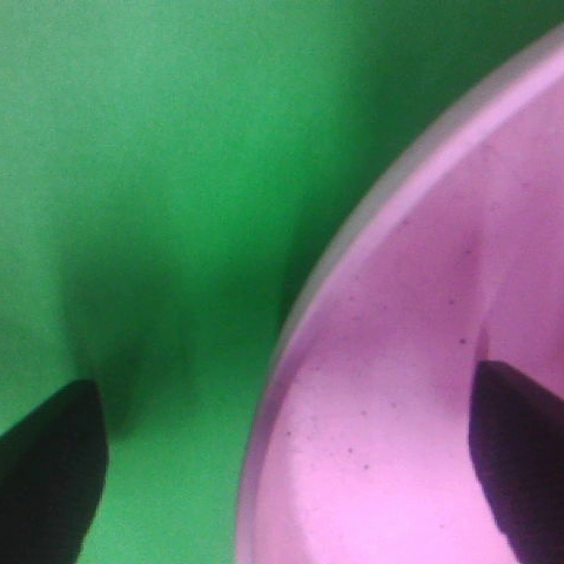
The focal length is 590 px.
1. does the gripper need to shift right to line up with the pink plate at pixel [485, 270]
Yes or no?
yes
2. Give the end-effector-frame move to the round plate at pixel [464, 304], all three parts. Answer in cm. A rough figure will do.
4 centimetres right, 2 centimetres up, 0 centimetres forward
